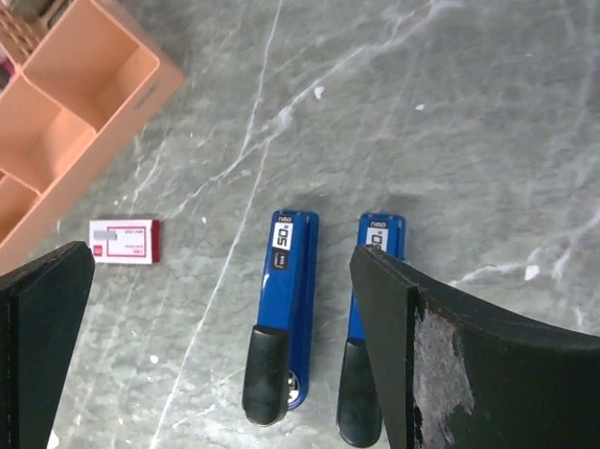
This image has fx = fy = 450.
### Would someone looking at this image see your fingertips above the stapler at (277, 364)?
yes

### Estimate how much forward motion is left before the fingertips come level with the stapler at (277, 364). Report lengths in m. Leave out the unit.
0.025

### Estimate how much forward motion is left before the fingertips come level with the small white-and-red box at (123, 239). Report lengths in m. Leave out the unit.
0.150

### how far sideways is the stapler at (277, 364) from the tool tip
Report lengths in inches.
1.2 right

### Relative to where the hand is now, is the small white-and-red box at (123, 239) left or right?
left

